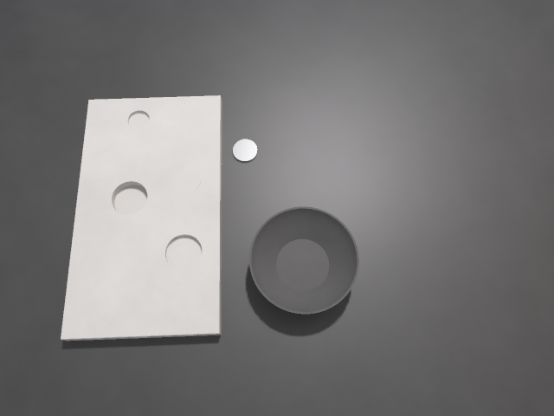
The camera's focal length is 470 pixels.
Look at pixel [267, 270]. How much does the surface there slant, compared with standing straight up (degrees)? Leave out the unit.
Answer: 46
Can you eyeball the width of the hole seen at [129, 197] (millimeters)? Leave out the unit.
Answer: 30
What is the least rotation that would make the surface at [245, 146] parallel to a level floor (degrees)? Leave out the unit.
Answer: 0
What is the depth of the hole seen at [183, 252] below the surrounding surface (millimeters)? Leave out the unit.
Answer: 4
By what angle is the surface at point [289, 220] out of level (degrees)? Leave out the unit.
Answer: 49
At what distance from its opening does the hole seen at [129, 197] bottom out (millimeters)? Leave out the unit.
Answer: 8
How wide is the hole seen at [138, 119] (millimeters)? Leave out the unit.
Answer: 20
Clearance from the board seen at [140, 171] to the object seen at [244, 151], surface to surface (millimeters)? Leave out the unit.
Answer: 10
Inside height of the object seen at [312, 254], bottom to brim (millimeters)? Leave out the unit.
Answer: 22
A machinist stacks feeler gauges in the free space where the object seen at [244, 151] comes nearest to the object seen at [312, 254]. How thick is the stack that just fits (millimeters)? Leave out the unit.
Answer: 68
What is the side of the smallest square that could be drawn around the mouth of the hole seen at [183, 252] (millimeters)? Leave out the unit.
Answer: 30
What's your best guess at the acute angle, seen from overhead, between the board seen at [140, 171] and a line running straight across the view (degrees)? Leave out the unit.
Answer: 88
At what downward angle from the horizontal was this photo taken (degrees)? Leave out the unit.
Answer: 70
